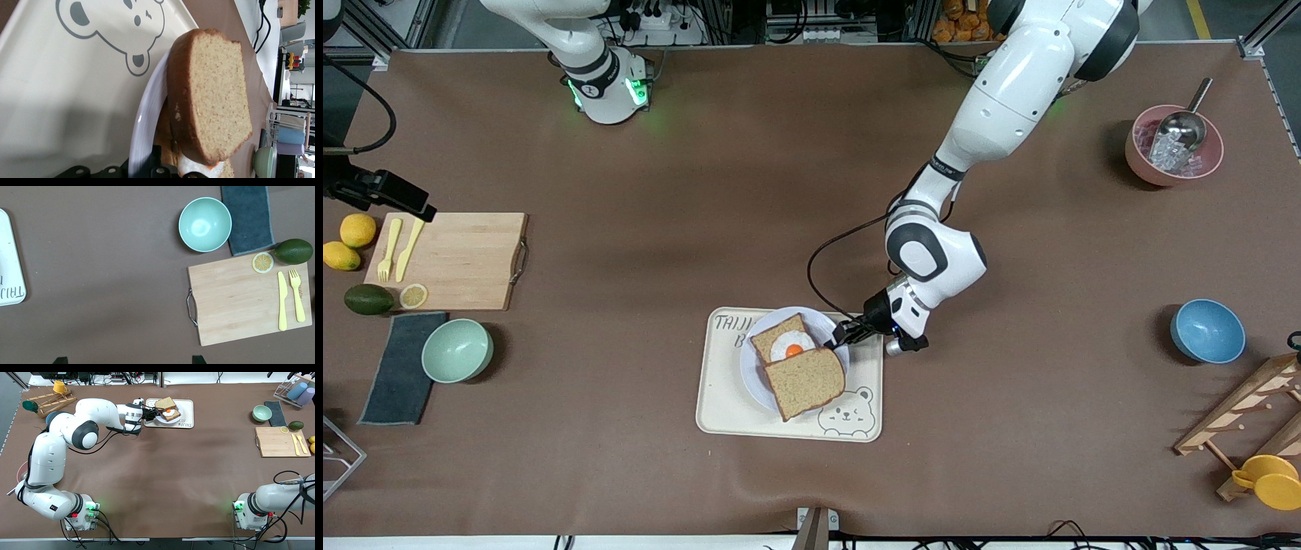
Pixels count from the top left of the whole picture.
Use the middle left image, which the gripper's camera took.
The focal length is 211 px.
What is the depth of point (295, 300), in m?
0.59
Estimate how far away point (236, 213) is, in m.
0.56
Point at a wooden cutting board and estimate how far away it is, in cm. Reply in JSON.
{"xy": [241, 300], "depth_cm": 59.1}
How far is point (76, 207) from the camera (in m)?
0.56
